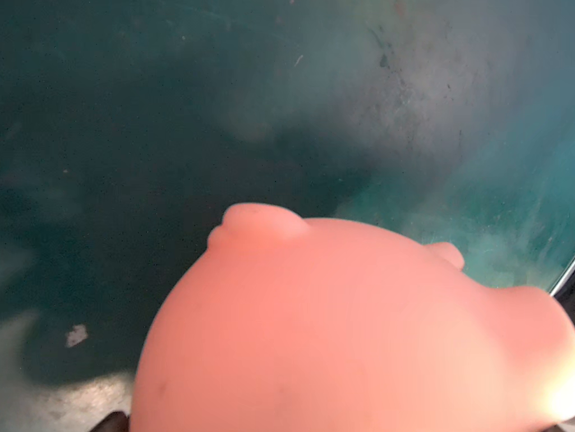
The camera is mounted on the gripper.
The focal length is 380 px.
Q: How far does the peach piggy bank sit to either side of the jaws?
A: 4 millimetres right
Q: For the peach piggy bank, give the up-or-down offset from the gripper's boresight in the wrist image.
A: 22 millimetres up
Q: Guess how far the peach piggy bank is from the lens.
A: 74 millimetres
